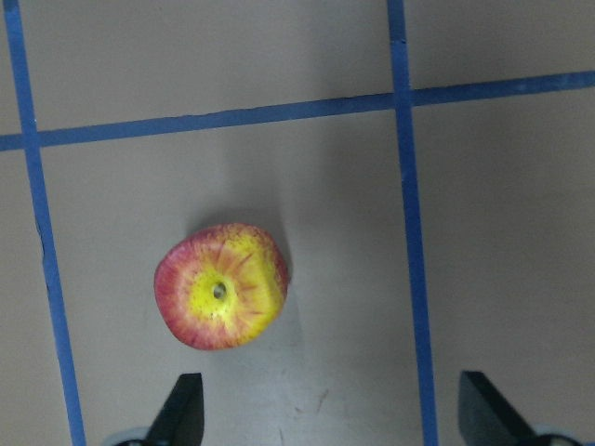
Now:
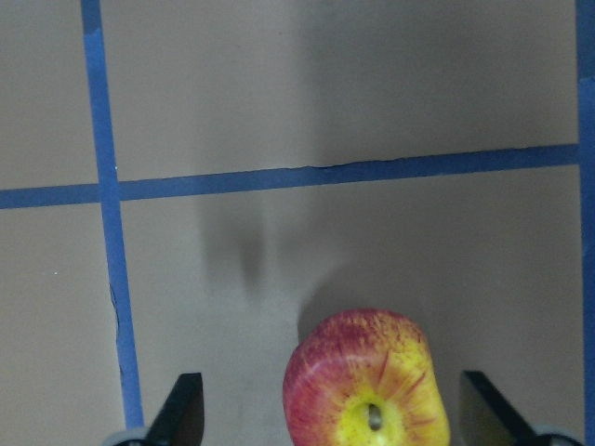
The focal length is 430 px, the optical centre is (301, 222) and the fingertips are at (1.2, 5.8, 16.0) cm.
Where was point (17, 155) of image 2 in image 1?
out of view
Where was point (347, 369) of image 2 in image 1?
[194, 252]
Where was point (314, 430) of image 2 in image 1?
[173, 299]
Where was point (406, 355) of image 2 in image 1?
[239, 242]
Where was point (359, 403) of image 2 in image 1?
[208, 280]
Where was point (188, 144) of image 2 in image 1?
[92, 99]
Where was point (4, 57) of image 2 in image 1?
out of view
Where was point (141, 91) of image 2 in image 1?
[53, 57]
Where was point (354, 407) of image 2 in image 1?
[203, 282]
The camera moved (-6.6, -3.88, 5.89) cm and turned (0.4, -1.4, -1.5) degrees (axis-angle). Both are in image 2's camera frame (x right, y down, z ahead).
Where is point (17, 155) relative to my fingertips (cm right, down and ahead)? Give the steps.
Match in image 1: out of view, so can't triangulate
Estimated depth ≈ 21.8 cm
Right of the camera = (x - centre x) × depth / focal length = (17 - 301) × 21.8 / 430 = -14.4 cm
Down from the camera = (y - centre y) × depth / focal length = (155 - 222) × 21.8 / 430 = -3.4 cm
Offset = (right, down, depth) - fingertips = (-14.4, -3.4, 21.8) - (1.2, 5.8, 16.0) = (-15.6, -9.2, 5.8) cm
Between the fingers? no
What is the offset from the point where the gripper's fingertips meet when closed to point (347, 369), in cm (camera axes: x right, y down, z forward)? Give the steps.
Match in image 1: (194, 252)
Lens distortion: small
Without the rotation = (194, 252) rotated by (-0.4, 1.4, 1.5) degrees = (204, 252)
Disparity in x = 204 - 347 = -143 px
Pixels from centre = 204 - 301 = -97 px
Depth = (focal length × move right - pixels from centre × move ahead) / disparity = (430 × (-6.6) - (-97) × 5.89) / (-143) = (-2838 - (-571.33)) / (-143) = -2266.67 / (-143) = 15.9 cm
Right of the camera = (x - centre x) × depth / focal length = (347 - 301) × 15.9 / 430 = 1.7 cm
Down from the camera = (y - centre y) × depth / focal length = (369 - 222) × 15.9 / 430 = 5.4 cm
Offset = (right, down, depth) - fingertips = (1.7, 5.4, 15.9) - (1.2, 5.8, 16.0) = (0.5, -0.4, -0.1) cm
Between the fingers? yes
